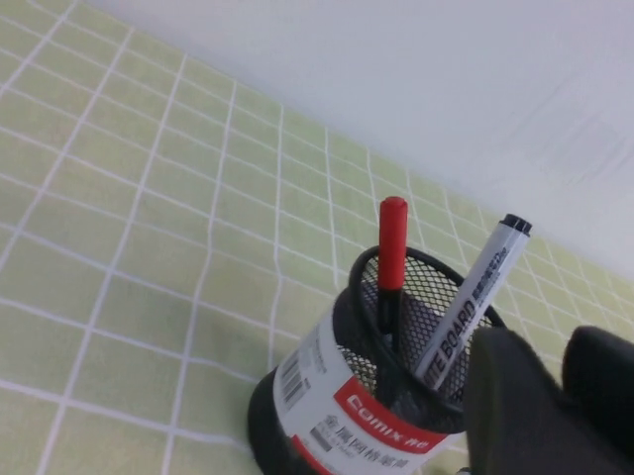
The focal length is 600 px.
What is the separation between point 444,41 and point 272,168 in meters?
0.205

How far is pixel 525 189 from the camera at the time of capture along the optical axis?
2.113ft

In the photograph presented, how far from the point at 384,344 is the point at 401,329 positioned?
3.7 centimetres

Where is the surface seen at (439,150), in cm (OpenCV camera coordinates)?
(13.0, -9.7, 61.2)

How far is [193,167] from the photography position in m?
0.422

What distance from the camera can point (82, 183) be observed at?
353 mm

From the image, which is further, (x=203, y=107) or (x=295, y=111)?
(x=295, y=111)

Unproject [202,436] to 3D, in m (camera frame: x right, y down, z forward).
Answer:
(-0.050, 0.087, 0.275)

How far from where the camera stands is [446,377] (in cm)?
27.2

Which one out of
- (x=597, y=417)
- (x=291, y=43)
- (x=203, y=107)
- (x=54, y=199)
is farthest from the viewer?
(x=291, y=43)

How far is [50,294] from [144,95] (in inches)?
8.58

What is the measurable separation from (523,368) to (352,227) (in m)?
0.383

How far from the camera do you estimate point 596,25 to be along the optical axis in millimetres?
534

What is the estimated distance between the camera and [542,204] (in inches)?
25.85

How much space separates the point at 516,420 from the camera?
0.255ft

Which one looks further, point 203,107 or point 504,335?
point 203,107

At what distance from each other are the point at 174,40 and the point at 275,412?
383 millimetres

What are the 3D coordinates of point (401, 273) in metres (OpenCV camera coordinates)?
(0.039, 0.012, 0.260)

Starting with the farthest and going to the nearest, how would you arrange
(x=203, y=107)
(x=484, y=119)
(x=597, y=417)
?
1. (x=484, y=119)
2. (x=203, y=107)
3. (x=597, y=417)

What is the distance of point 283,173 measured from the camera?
0.478 meters

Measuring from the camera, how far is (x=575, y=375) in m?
0.114

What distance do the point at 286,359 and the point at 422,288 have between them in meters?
0.074

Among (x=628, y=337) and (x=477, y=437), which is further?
(x=628, y=337)
